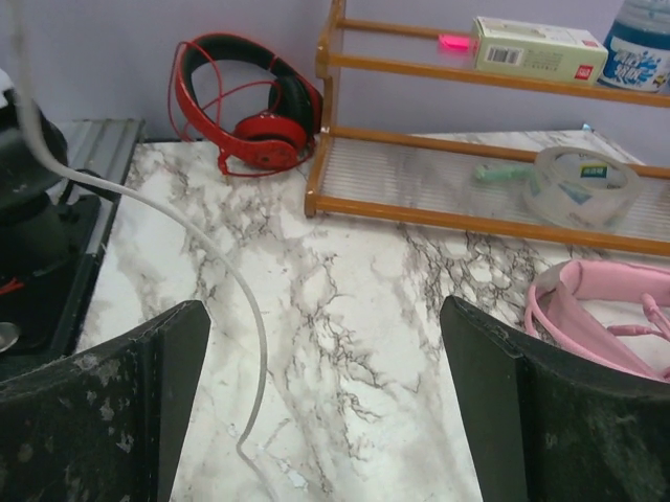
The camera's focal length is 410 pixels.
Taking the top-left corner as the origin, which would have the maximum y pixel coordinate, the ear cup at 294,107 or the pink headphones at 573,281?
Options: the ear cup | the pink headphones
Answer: the pink headphones
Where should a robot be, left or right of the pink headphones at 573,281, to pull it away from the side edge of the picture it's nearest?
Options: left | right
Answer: left
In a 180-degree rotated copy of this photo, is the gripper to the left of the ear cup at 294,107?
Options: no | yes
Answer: yes
